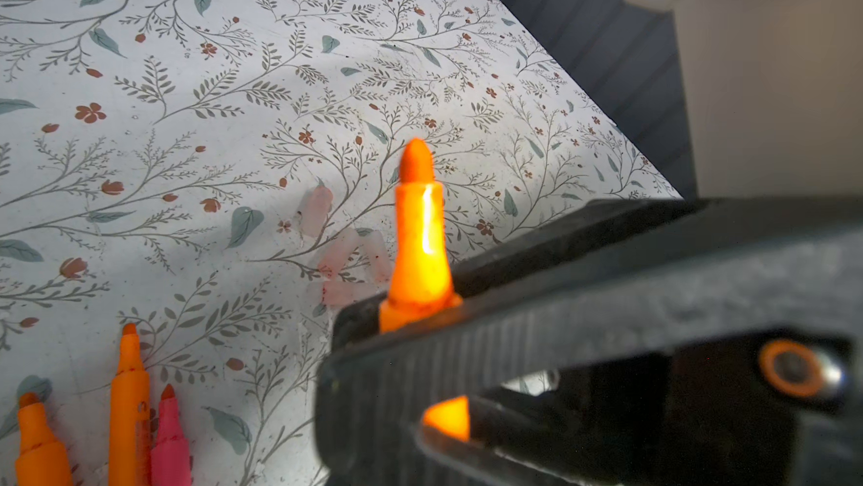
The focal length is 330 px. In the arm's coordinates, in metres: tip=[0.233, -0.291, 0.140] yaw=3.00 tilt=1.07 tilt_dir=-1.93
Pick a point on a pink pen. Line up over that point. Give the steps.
Pink pen: at (171, 474)
Going straight down, the gripper lands at: (337, 448)
Error right in the image ~ -0.077 m
Error up in the image ~ -0.011 m
Image right, in the arm's axes = (cos(yaw), sin(yaw)) = (cos(3.00), sin(3.00)) = (-0.990, 0.141)
Image up, in the arm's axes = (-sin(yaw), cos(yaw)) = (-0.141, -0.990)
Move = error right * image right + error up * image up = -0.077 * (-0.990, 0.141) + (-0.011) * (-0.141, -0.990) = (0.078, 0.000) m
New position = tip + move = (0.233, -0.291) + (0.078, 0.000) = (0.311, -0.291) m
Length of the move = sqrt(0.078**2 + 0.000**2) = 0.078 m
Lined up before the move (within 0.02 m)? 0.078 >= 0.02, so no
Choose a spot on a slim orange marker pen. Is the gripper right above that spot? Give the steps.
Slim orange marker pen: at (44, 474)
Going straight down, the gripper lands at: (337, 448)
Error right in the image ~ -0.123 m
Error up in the image ~ -0.010 m
Image right, in the arm's axes = (cos(yaw), sin(yaw)) = (cos(3.00), sin(3.00)) = (-0.990, 0.141)
Image up, in the arm's axes = (-sin(yaw), cos(yaw)) = (-0.141, -0.990)
Move = error right * image right + error up * image up = -0.123 * (-0.990, 0.141) + (-0.010) * (-0.141, -0.990) = (0.123, -0.007) m
New position = tip + move = (0.233, -0.291) + (0.123, -0.007) = (0.356, -0.298) m
Length of the move = sqrt(0.123**2 + (-0.007)**2) = 0.123 m
Lined up (within 0.02 m)? 0.123 >= 0.02, so no
